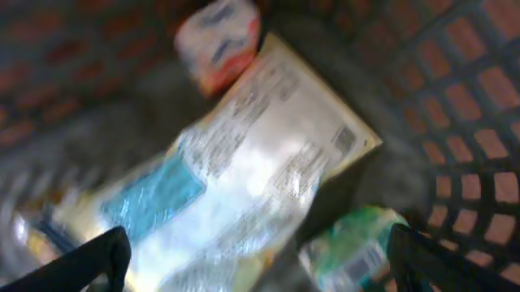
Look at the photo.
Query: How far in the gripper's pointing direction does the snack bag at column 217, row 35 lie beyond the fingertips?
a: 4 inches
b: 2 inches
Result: a
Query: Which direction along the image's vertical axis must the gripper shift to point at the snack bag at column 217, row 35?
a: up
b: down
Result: a
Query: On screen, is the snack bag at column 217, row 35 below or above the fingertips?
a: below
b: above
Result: b
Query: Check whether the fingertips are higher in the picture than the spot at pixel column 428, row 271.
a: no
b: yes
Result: b
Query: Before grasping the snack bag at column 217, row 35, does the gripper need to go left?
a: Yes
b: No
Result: a
